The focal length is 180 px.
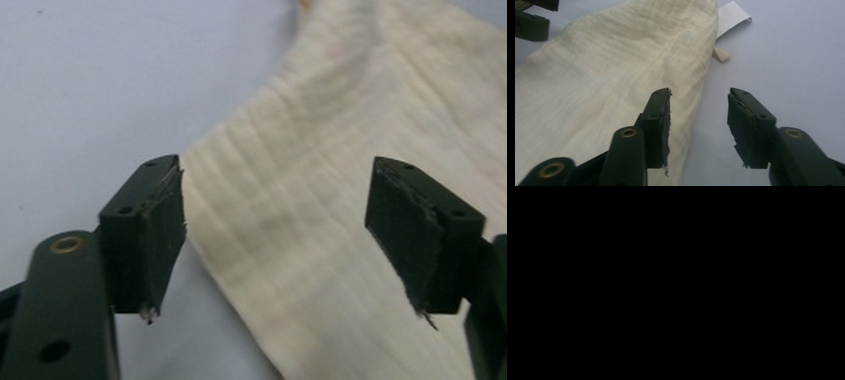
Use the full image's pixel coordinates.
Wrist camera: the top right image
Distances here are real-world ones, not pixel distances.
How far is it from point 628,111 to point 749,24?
167mm

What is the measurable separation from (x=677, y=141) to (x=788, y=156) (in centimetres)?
7.9

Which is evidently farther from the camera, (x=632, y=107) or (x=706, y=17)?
(x=706, y=17)

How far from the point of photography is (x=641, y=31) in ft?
0.68

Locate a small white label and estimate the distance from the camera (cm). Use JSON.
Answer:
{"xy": [733, 18], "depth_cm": 21.9}

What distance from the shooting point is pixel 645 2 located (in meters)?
0.20

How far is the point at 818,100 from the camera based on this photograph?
0.493 ft

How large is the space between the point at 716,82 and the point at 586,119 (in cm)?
12.5

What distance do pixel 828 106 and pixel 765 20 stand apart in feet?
0.39

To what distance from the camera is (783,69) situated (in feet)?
0.56

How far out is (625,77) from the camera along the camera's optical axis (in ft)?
0.60

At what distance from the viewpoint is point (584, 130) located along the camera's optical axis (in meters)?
0.16

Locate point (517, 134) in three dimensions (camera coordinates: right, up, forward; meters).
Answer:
(-0.147, -0.037, 0.167)

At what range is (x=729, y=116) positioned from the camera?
0.10m

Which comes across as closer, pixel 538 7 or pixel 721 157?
pixel 721 157

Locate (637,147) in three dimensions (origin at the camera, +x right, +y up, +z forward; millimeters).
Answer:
(-14, -19, 62)

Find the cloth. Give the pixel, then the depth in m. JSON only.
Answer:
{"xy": [616, 71], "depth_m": 0.189}

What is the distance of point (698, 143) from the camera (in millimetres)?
144

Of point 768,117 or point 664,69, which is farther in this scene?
point 664,69
